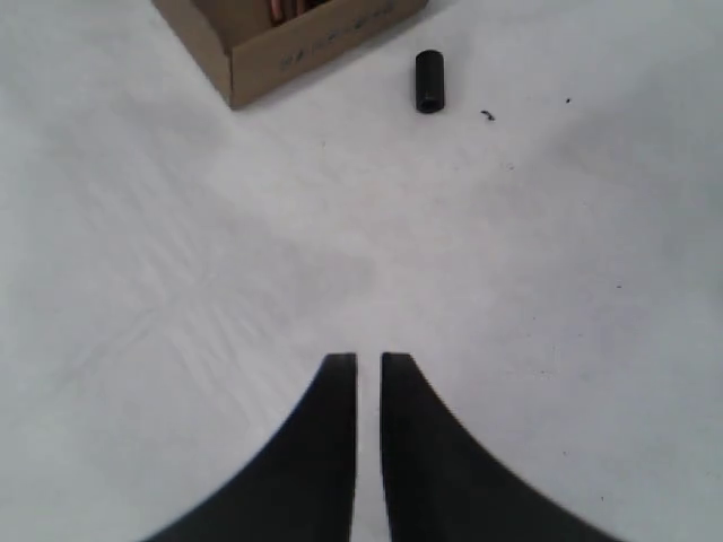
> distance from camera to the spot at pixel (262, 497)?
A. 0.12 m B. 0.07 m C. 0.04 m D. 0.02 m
B.
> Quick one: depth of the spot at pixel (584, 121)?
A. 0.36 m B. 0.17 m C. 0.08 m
A.
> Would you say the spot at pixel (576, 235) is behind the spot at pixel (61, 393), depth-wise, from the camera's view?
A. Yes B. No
A.
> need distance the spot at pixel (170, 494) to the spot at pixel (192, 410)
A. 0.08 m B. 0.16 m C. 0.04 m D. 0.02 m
C.
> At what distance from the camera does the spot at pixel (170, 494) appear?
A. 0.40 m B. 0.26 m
B.
